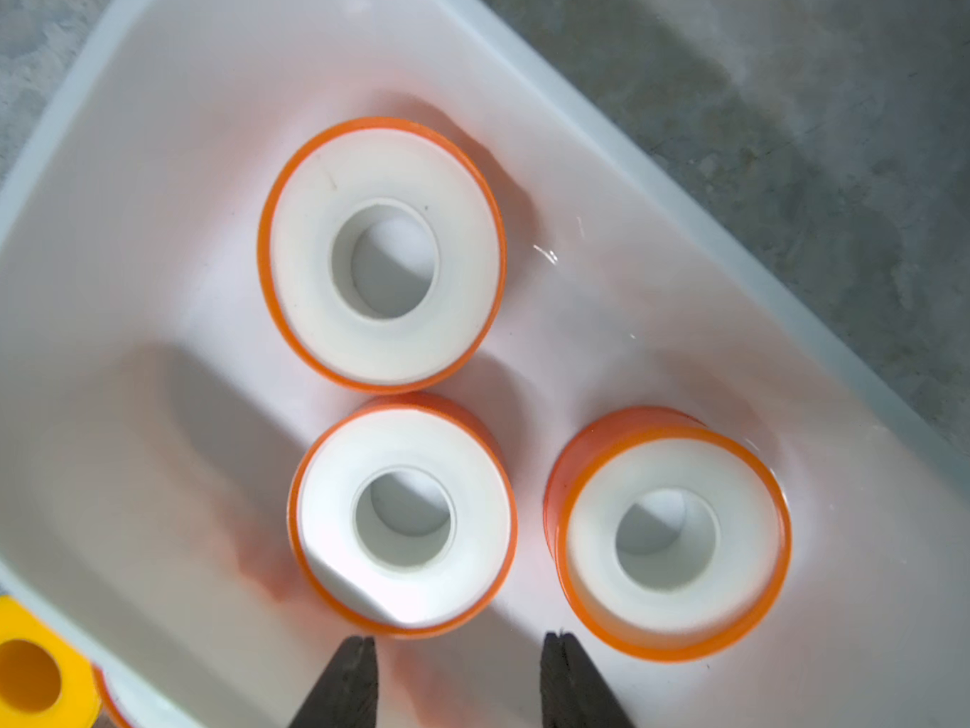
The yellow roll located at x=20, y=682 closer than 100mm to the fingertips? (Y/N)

N

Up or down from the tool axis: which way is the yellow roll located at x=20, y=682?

It's down in the gripper's frame.

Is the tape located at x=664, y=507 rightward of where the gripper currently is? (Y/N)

Y

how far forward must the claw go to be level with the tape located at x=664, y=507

67mm in the pointing direction.

